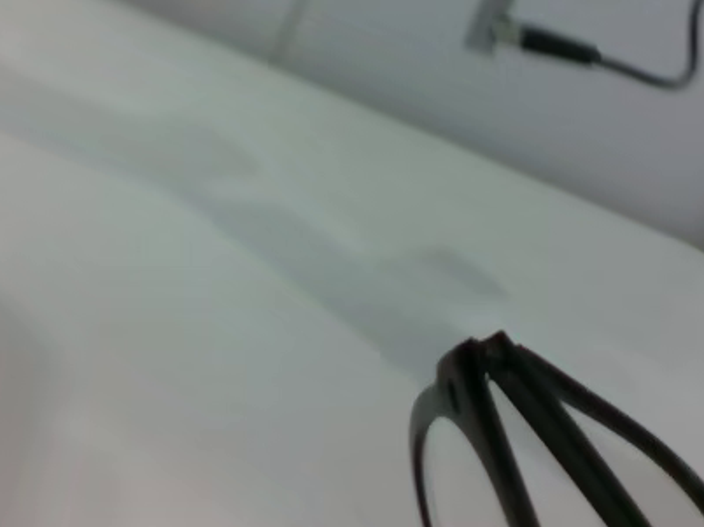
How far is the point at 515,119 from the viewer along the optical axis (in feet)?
2.37

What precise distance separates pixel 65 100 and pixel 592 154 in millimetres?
385

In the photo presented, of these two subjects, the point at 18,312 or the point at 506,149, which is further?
the point at 506,149

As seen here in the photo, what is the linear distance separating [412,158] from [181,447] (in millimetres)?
367

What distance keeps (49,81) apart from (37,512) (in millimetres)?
284

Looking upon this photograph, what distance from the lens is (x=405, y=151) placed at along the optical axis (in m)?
0.67

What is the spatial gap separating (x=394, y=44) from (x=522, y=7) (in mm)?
86

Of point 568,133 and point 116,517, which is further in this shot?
point 568,133

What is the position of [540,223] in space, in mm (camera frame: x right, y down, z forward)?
(118, -25, 664)

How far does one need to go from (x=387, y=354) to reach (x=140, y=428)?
0.14 m

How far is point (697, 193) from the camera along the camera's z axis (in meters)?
0.76

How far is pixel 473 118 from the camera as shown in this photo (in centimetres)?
72.2

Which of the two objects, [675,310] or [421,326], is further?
[675,310]

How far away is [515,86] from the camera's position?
2.330ft

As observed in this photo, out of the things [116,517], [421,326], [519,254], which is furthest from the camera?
[519,254]

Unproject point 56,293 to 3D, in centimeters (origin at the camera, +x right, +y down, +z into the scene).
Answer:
(-10.2, 1.0, 36.9)

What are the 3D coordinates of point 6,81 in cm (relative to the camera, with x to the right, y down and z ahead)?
(-16.0, -8.4, 48.7)

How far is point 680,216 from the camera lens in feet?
2.50

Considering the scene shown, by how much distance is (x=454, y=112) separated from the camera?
2.364ft

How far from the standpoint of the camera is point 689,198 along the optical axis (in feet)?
2.48

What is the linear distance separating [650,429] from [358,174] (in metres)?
0.21

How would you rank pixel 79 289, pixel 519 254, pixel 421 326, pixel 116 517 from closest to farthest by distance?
1. pixel 116 517
2. pixel 79 289
3. pixel 421 326
4. pixel 519 254

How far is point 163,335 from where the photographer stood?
0.38 metres
